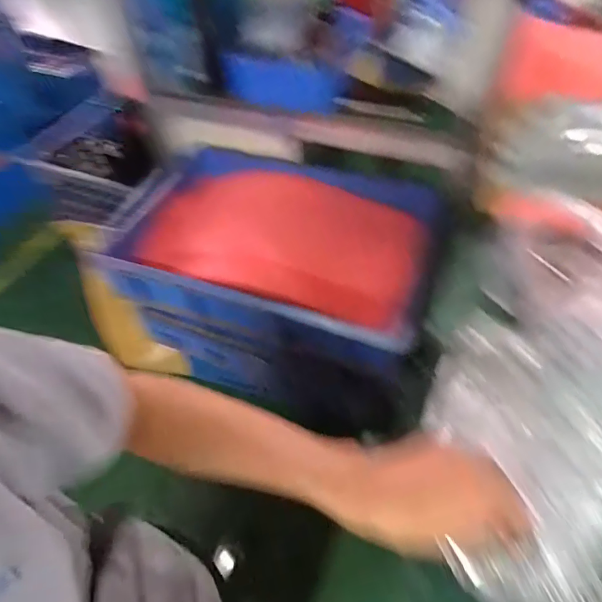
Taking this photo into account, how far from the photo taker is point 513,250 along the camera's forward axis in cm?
54.8

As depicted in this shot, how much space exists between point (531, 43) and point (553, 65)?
0.189ft

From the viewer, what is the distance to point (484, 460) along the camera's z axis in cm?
33.6

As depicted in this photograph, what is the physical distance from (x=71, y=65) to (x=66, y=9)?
247mm

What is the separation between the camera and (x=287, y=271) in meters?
0.898

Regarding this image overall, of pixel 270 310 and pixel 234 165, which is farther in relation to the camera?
pixel 234 165

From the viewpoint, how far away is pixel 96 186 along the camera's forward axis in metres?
1.120

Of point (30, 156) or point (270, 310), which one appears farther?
point (30, 156)

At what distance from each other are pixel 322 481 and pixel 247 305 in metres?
0.431

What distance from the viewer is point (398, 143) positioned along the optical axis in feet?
2.938

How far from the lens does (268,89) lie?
1.129 m

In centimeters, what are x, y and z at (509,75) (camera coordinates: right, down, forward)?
(36.0, -38.8, 74.7)

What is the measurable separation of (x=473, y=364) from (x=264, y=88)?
960 millimetres

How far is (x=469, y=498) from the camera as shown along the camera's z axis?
33.4 centimetres

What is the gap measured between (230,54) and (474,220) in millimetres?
724

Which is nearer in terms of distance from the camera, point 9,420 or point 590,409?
point 9,420

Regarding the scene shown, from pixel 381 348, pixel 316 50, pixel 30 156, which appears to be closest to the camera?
pixel 381 348

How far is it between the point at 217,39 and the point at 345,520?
1.060 meters

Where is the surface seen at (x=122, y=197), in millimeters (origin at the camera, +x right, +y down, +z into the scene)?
(-458, -266, 1108)

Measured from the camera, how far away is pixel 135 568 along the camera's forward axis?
0.408 meters

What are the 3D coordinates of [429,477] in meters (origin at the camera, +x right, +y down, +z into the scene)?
(0.102, 0.140, 0.343)

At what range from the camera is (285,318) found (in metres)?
0.733

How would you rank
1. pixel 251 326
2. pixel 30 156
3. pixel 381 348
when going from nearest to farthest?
pixel 381 348, pixel 251 326, pixel 30 156
